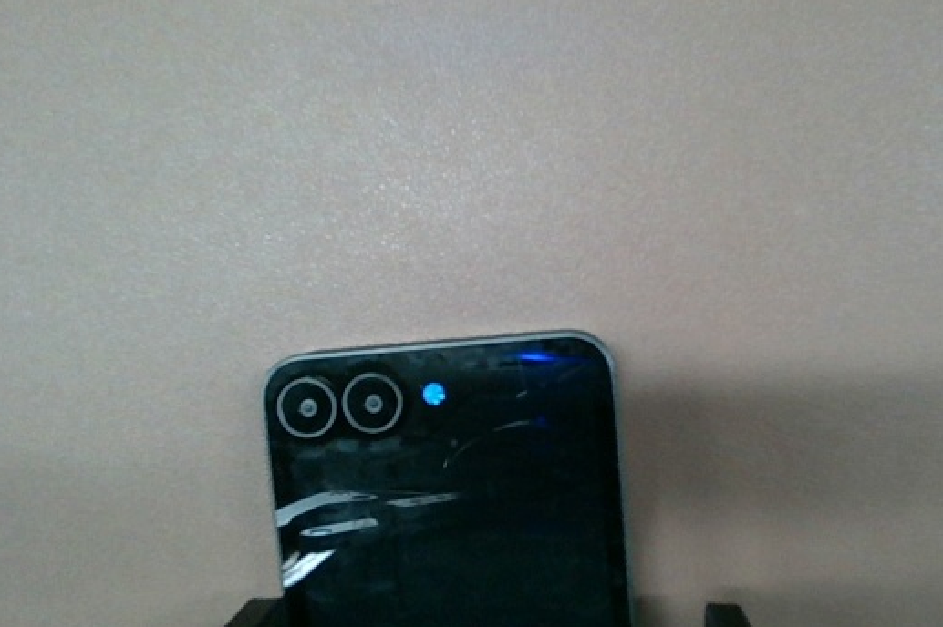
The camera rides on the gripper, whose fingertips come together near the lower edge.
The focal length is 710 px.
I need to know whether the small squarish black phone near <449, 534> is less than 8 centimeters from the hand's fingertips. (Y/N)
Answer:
Y
